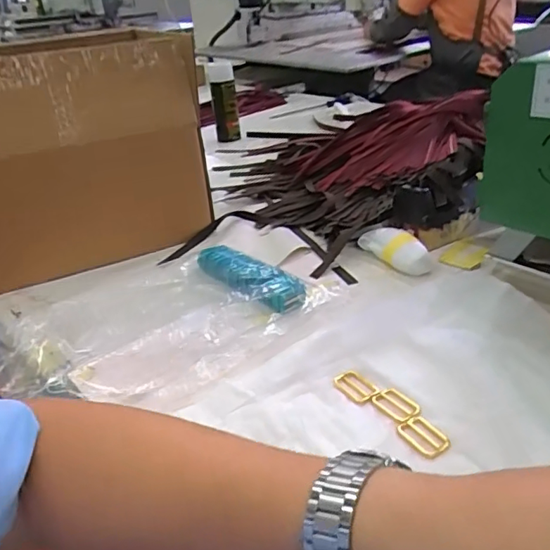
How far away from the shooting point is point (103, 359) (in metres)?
0.630

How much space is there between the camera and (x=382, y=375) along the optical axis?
0.580 m

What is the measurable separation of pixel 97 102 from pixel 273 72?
1293mm

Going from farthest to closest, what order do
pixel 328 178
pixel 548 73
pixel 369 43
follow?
pixel 369 43
pixel 328 178
pixel 548 73

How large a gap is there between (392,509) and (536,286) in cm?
54.5

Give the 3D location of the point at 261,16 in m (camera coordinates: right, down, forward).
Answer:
(-0.056, -1.048, 2.203)

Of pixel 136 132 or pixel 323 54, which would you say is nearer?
pixel 136 132

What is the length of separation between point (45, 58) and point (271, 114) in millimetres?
937

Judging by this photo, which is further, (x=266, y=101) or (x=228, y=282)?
(x=266, y=101)

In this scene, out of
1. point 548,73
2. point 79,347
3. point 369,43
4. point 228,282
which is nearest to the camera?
point 548,73

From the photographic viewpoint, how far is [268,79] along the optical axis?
195.3 cm

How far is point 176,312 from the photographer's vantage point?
67.8 cm

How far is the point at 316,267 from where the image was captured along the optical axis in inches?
31.92

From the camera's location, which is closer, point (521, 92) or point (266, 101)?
point (521, 92)

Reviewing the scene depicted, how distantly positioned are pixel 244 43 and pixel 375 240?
188.1 cm

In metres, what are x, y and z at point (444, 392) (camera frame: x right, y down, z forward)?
(0.168, 0.116, 0.537)

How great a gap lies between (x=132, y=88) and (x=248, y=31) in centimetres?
167.1

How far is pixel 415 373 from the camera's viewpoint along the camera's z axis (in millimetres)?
576

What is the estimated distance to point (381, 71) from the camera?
255.6 cm

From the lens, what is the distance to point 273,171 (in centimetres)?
119.2

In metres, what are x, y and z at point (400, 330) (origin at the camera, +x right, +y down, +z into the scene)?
(0.143, 0.064, 0.618)

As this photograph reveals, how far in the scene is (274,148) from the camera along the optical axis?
1.313 m

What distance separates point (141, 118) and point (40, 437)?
64.7 cm
